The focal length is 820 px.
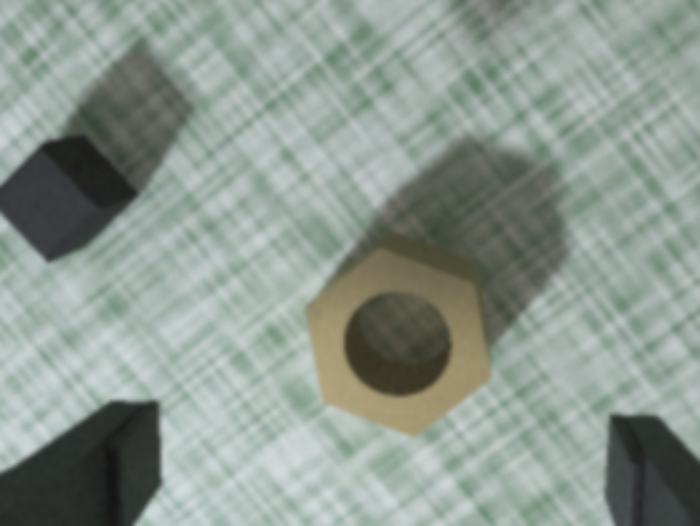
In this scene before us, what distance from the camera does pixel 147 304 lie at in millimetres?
216

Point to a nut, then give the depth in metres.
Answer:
(382, 378), 0.197 metres

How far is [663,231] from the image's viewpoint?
0.617 feet

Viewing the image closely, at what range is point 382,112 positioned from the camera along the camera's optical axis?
0.194m

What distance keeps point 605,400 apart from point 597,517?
0.101 feet

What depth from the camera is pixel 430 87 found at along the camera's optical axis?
19.0 centimetres

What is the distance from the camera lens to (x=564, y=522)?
21.0 centimetres

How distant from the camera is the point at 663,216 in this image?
187 mm

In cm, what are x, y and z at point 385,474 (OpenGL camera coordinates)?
(1.0, -5.3, -21.5)

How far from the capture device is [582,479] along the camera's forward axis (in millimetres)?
206

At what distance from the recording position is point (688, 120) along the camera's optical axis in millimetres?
181

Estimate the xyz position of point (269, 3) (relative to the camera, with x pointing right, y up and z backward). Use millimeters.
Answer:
(-19, 61, -193)

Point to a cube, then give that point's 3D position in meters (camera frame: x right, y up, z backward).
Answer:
[64,195], at (-0.063, 0.015, -0.191)

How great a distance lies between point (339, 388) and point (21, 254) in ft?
0.298
